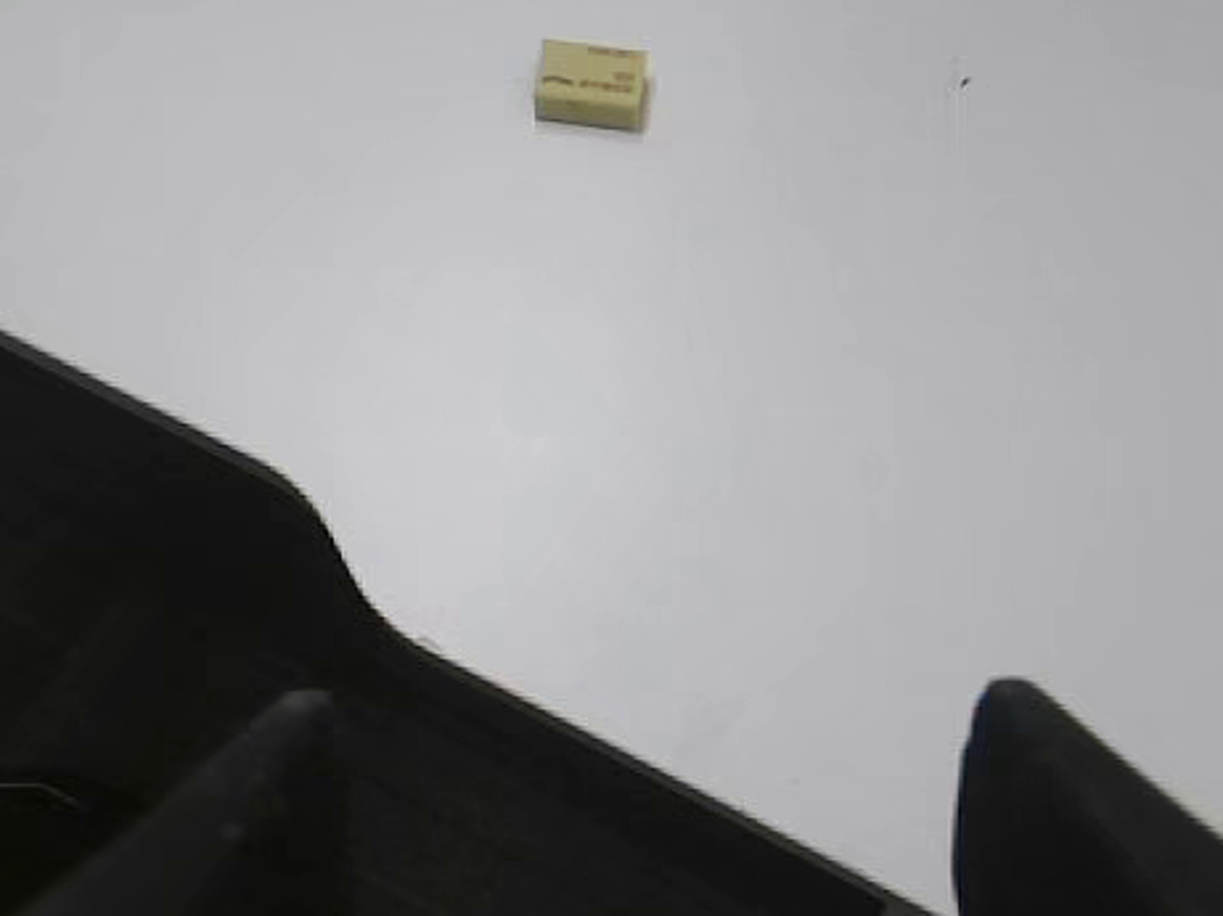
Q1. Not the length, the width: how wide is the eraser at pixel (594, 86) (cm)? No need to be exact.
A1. 3 cm.

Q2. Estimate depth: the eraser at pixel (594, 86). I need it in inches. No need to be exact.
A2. 15 in.

